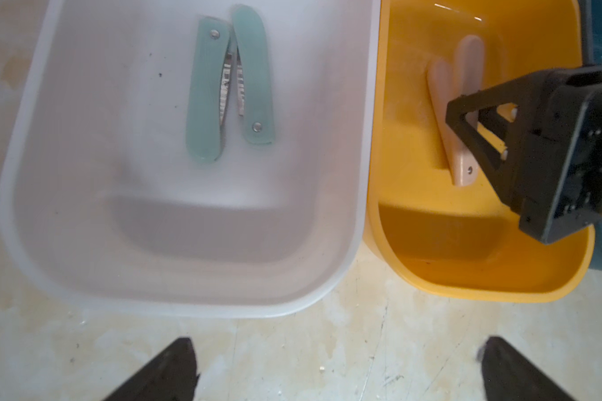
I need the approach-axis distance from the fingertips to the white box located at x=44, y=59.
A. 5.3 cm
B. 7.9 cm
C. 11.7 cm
B. 7.9 cm
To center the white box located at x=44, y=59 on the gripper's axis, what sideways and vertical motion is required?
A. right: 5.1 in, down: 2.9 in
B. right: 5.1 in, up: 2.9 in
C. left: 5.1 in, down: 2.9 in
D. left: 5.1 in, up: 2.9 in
D. left: 5.1 in, up: 2.9 in
